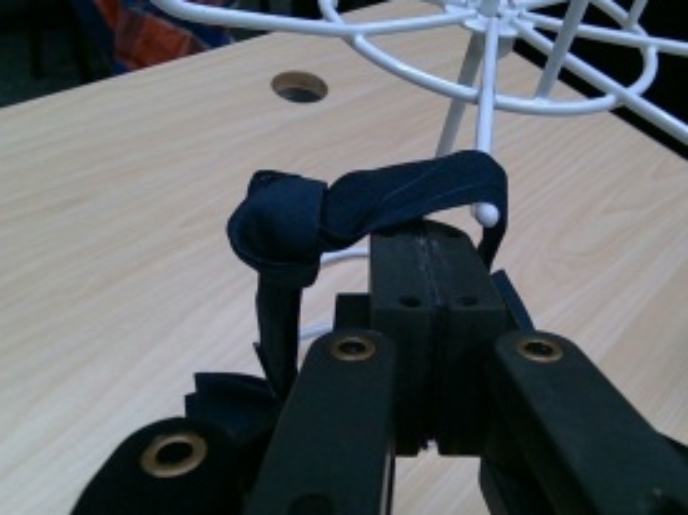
Which object has the greater depth, the point at x=103, y=316 or the point at x=374, y=388? -> the point at x=103, y=316
In the actual world, the point at x=161, y=158 is how far from the point at x=374, y=388? -> 37.5 cm
From the viewpoint of this shot, is the point at x=434, y=486 under 60 cm away? Return a boolean. -> true
